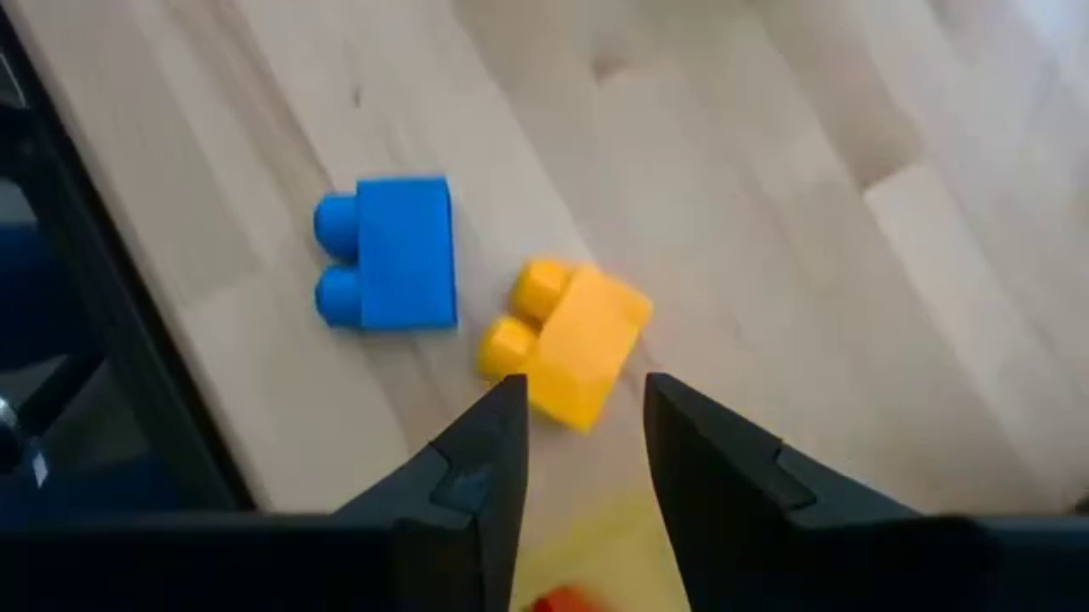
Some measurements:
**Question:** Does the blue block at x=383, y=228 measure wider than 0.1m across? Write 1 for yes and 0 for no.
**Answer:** 0

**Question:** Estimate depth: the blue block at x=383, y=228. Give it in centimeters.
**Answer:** 23.1

